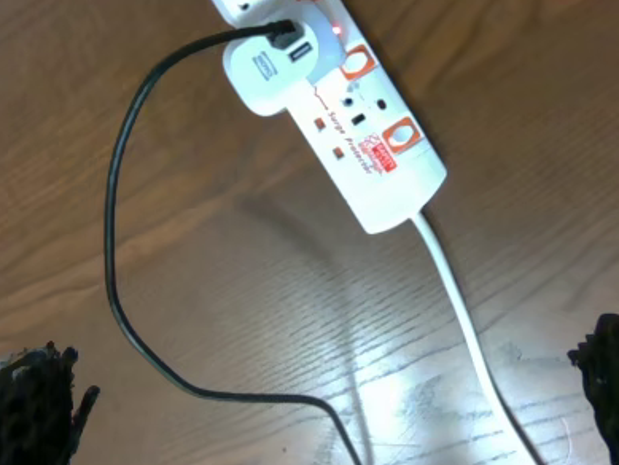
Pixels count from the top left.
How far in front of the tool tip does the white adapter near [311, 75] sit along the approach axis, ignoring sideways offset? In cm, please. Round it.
23 cm
